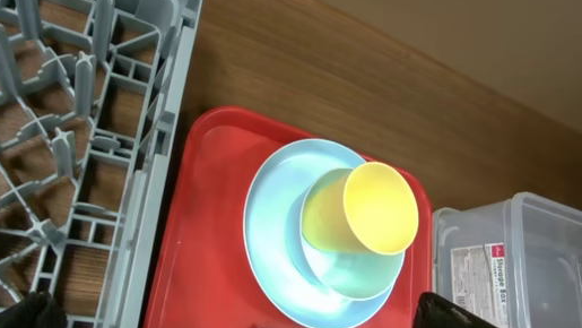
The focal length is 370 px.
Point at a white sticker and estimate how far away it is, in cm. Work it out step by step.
Pixel: (478, 260)
Edges: (452, 288), (505, 286)
Size in the image = √((505 - 452)² + (288 - 286)²) = 53 px
Actual size ≈ 5.4 cm
Distance from the camera = focal length · actual size / size in the image = 370 · 5.4 / 53 = 37.7 cm
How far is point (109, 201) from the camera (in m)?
0.298
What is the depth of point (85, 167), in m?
0.287
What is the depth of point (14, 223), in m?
0.268
